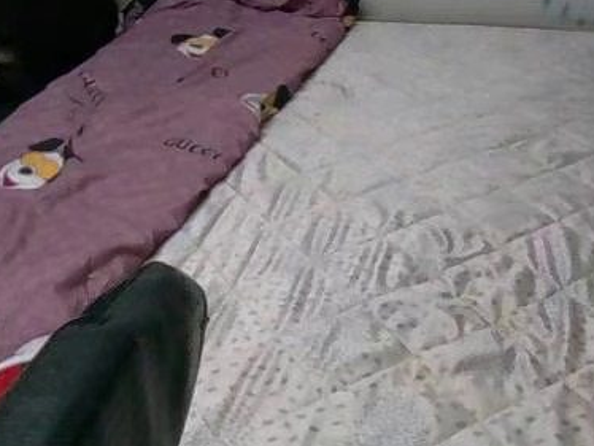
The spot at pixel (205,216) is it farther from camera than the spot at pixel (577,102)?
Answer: no
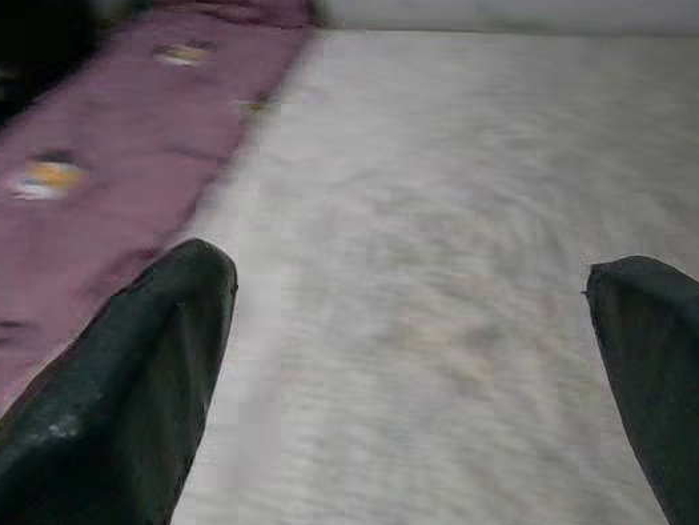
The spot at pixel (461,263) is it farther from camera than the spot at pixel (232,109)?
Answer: no
